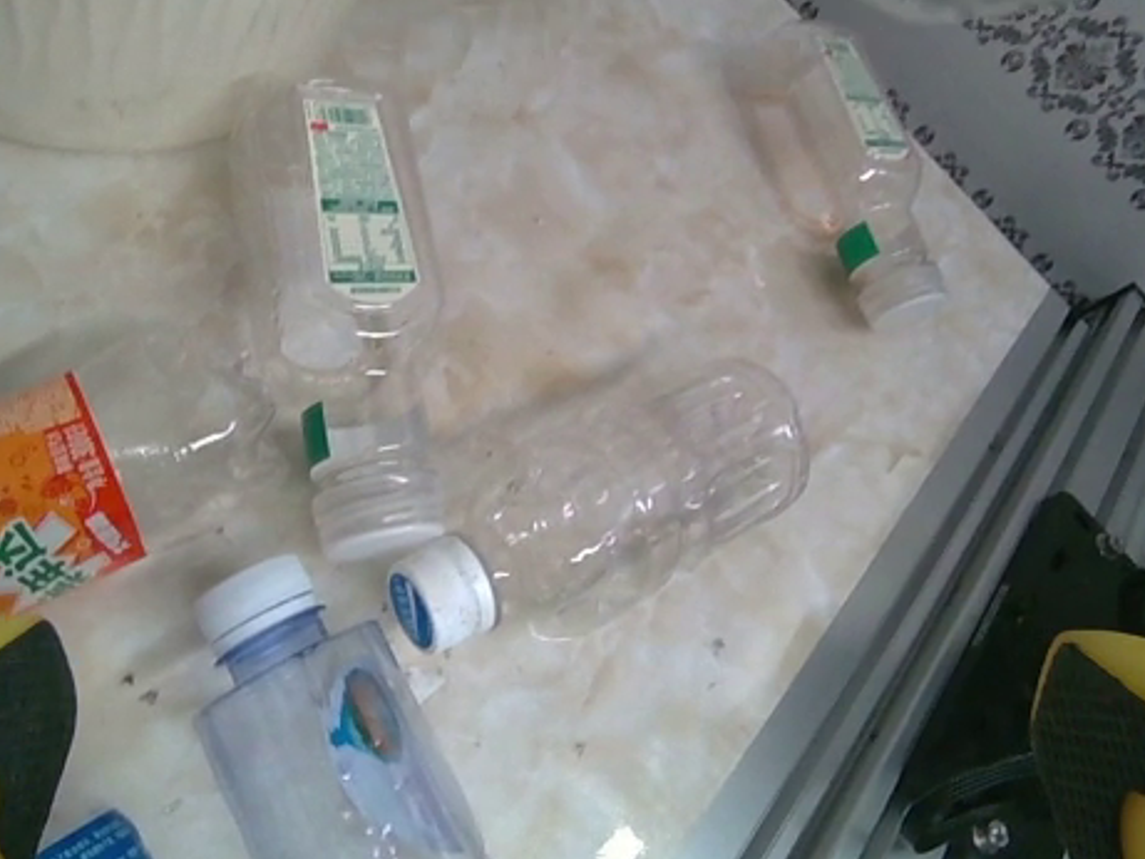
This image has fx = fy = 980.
Query: Tell me if the green-and-white label at (371, 259) would slide into a 0.01 m opening without touching the sides.
Result: no
Query: Tell me the distance from the camera to the green-and-white label at (371, 259). (Unit: metres) Roughly is fine.
Result: 0.31
Query: Looking at this photo, what's the depth of the bottle at (619, 492)? (Unit: metres) Roughly is fine.
Result: 0.34
